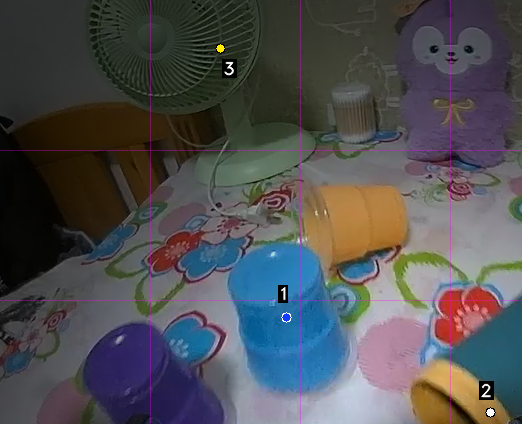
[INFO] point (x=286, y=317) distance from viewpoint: 21.3 centimeters
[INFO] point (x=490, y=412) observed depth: 14.4 centimeters
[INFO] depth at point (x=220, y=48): 41.7 centimeters
